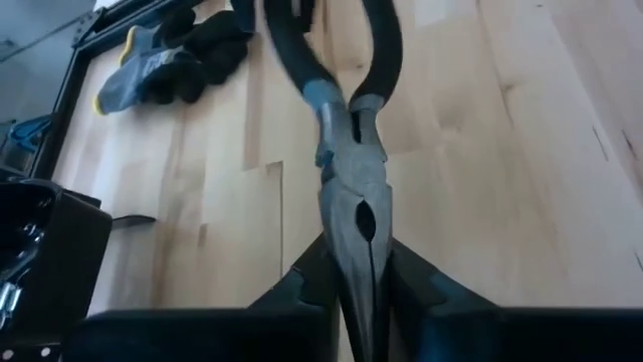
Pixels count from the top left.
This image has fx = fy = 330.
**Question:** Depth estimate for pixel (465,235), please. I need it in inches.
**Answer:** 7.9 in.

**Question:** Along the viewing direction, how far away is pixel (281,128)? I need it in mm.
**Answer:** 297 mm.

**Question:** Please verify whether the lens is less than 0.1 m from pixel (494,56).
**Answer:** No.

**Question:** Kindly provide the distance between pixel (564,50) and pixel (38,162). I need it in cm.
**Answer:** 58.6 cm.

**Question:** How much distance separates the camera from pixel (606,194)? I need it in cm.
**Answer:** 17.9 cm.

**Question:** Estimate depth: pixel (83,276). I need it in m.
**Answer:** 0.199 m.

